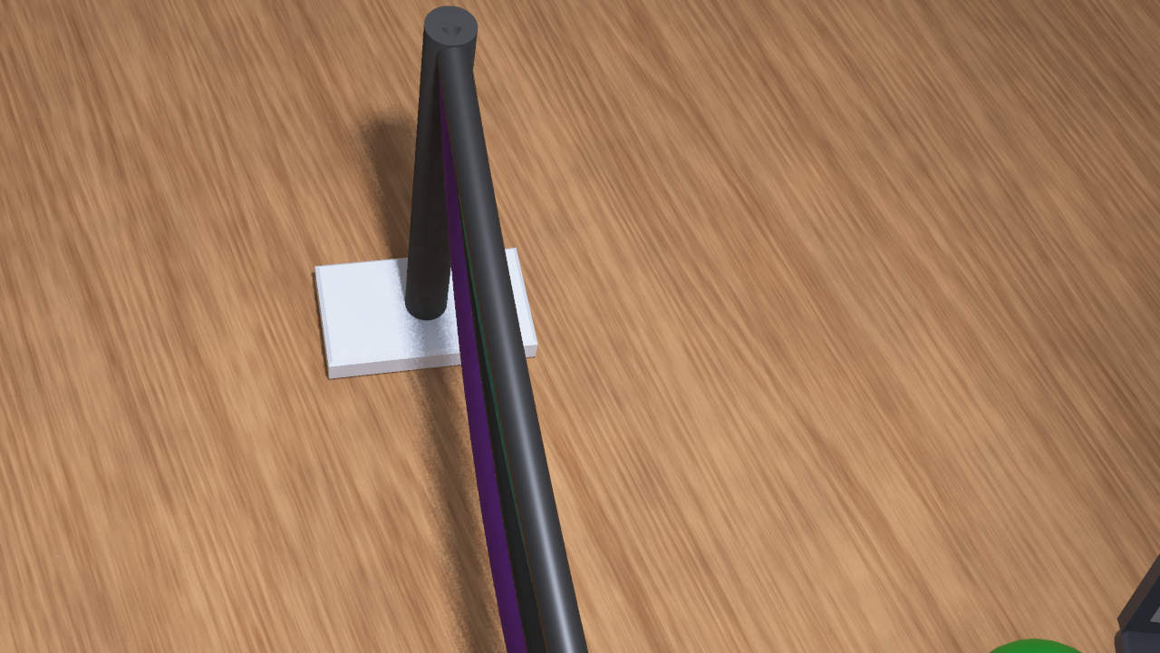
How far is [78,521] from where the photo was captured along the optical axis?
0.645 m

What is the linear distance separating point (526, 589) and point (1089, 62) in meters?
0.546

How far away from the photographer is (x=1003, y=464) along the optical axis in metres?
0.725

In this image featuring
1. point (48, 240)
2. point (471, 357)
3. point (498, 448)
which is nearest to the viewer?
point (498, 448)

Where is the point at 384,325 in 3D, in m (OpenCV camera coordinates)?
(-0.092, -0.001, 0.702)

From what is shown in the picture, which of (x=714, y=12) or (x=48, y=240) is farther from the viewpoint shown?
(x=714, y=12)

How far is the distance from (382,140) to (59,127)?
0.535ft

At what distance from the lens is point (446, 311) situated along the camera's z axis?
0.710m

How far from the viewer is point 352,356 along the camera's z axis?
690mm

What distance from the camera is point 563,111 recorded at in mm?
808

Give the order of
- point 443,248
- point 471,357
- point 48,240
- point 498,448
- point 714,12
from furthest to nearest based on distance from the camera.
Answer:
point 714,12 → point 48,240 → point 443,248 → point 471,357 → point 498,448

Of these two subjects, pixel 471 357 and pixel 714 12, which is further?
pixel 714 12

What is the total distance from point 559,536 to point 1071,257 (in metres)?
0.437

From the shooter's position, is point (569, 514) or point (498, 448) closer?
point (498, 448)

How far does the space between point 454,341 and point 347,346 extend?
50mm

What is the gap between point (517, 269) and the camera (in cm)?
72.9

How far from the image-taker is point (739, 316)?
75.0cm

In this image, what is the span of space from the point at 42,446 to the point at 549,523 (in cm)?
29.5

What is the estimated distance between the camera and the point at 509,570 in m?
0.560

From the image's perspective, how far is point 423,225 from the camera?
64.4 cm

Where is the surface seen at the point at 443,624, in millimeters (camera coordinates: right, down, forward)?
(-59, 129, 642)

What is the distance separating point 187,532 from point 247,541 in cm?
2.7

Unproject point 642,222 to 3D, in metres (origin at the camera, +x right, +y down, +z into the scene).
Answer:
(0.033, -0.054, 0.774)
